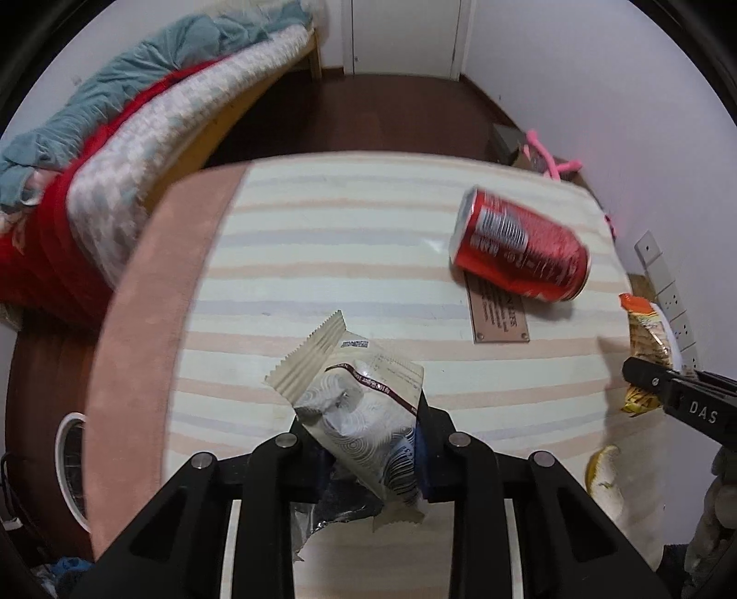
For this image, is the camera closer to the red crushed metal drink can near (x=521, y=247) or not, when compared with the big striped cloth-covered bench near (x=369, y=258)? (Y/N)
Y.
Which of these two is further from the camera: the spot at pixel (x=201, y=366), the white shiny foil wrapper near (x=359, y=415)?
It's the spot at pixel (x=201, y=366).
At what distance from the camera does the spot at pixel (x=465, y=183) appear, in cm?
It's roughly 27.7 cm from the lens.
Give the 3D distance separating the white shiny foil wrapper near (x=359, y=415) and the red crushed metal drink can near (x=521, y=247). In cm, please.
Approximately 15.7 cm.
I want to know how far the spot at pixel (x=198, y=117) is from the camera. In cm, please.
It's about 38.0 cm away.
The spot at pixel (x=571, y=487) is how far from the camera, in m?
Close to 0.049 m.
